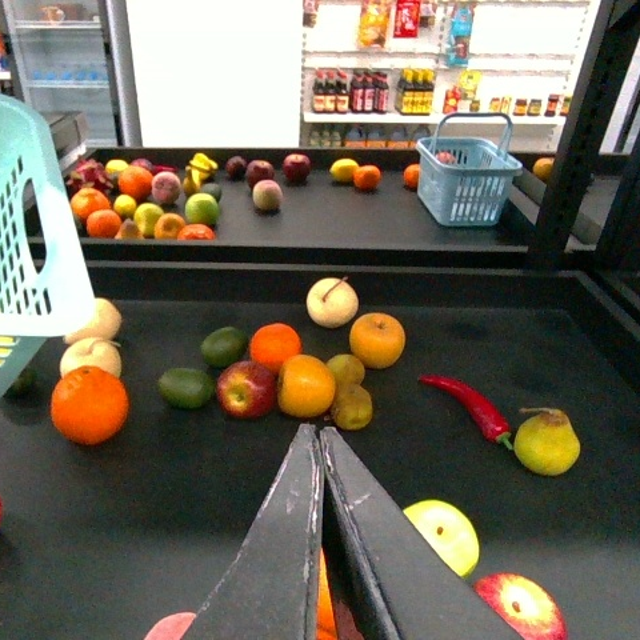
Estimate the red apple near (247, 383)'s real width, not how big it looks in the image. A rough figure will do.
8 centimeters.
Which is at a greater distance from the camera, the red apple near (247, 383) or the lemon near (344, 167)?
The lemon.
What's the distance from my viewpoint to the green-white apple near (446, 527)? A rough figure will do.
51 centimeters.
